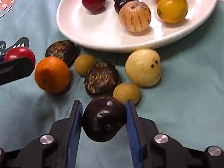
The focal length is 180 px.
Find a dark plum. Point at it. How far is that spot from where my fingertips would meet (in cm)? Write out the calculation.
Where the fingertips would meet: at (106, 109), depth ~ 12.9 cm
Dark plum: at (103, 123), depth ~ 10.5 cm
Ahead = object depth - fingertip depth = 10.5 - 12.9 = -2.4 cm
Right of the fingertips ~ -0.2 cm
Down from the fingertips ~ 0.2 cm
Straight-line distance = sqrt(ahead**2 + right**2 + down**2) = sqrt((-2.4)**2 + (-0.2)**2 + 0.2**2) = 2.4 cm
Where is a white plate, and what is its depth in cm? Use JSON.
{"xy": [95, 33], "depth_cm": 25.8}
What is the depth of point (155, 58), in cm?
16.8
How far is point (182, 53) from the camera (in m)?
0.20
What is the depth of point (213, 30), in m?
0.20
